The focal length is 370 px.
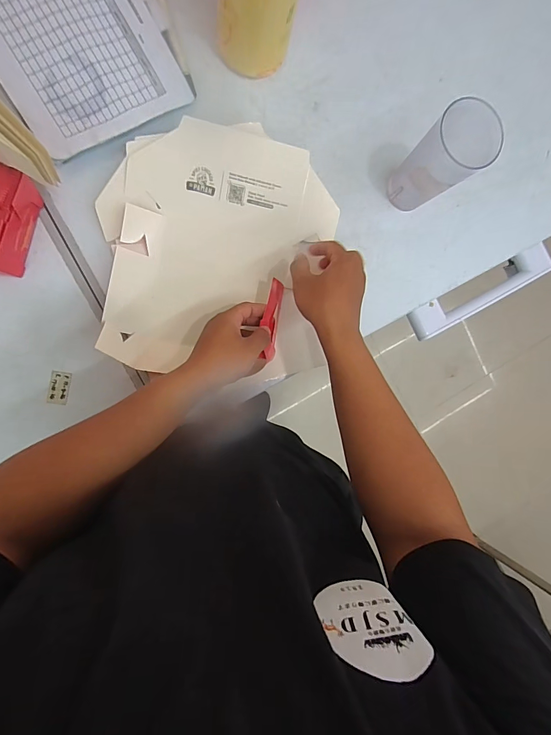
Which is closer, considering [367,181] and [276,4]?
[276,4]

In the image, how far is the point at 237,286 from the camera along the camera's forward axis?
0.524 metres

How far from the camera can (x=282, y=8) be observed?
43.5cm

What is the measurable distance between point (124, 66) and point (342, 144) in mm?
310

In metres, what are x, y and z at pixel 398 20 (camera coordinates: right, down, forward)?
(0.189, -0.531, 0.559)

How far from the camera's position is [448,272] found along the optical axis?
58.8cm

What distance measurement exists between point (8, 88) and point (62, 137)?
7.9 centimetres

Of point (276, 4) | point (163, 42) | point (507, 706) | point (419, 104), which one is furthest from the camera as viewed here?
point (419, 104)

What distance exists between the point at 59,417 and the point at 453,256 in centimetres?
63.3

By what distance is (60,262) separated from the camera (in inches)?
19.21

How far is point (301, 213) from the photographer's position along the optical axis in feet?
1.680

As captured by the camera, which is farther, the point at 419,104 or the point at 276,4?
the point at 419,104

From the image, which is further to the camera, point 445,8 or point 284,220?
point 445,8

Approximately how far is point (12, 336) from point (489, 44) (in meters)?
0.863

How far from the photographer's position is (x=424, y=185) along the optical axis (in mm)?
488

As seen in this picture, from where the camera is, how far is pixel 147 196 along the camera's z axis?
0.482 meters

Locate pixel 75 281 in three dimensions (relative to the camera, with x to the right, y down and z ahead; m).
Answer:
(-0.268, -0.116, 0.490)

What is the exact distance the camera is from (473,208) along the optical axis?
1.922 ft

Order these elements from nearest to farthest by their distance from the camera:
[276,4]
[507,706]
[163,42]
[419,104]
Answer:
1. [507,706]
2. [276,4]
3. [163,42]
4. [419,104]

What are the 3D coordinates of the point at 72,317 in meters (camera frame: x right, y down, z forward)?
(-0.272, -0.067, 0.489)

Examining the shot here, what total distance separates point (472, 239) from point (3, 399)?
72.3cm

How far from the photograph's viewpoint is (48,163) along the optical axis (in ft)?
1.262

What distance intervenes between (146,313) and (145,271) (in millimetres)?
57
